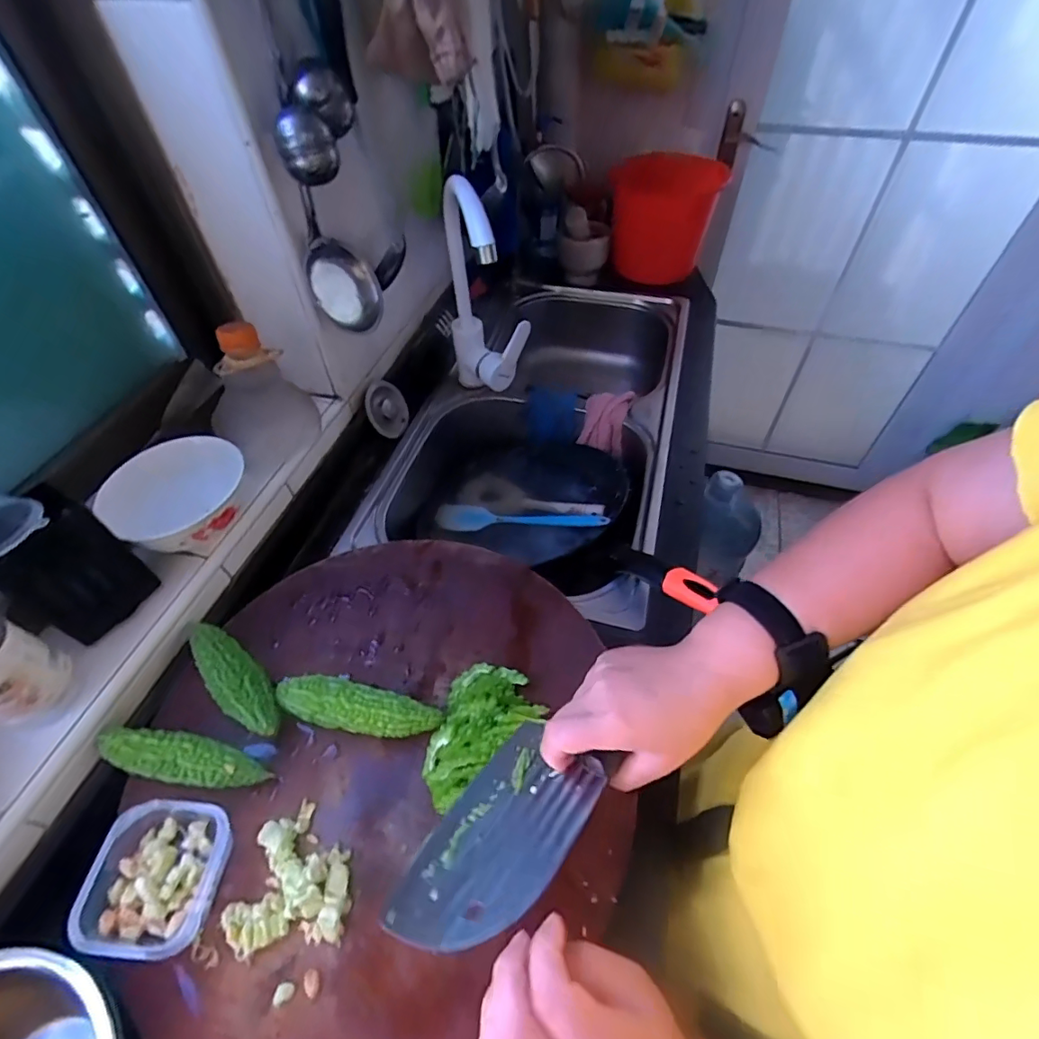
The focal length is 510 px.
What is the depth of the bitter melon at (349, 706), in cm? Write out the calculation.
Endpoints: (275, 691), (442, 721)
True size ≈ 14.8 cm
Size in the image = √((442 − 275)² + (721 − 691)²) = 170 px
Depth = focal length × true size / size in the image = 510 × 14.8 / 170 = 44.4 cm
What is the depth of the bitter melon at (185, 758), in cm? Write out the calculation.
Endpoints: (97, 747), (274, 777)
True size ≈ 14.8 cm
Size in the image = √((274 − 97)² + (777 − 747)²) = 180 px
Depth = focal length × true size / size in the image = 510 × 14.8 / 180 = 41.9 cm
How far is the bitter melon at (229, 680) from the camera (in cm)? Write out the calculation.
Endpoints: (192, 626), (276, 734)
True size ≈ 12.5 cm
Size in the image = √((276 − 192)² + (734 − 626)²) = 137 px
Depth = focal length × true size / size in the image = 510 × 12.5 / 137 = 46.5 cm
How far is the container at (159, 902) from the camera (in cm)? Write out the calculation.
Endpoints: (72, 947), (226, 814)
True size ≈ 14.9 cm
Size in the image = √((226 − 72)² + (947 − 814)²) = 203 px
Depth = focal length × true size / size in the image = 510 × 14.9 / 203 = 37.4 cm
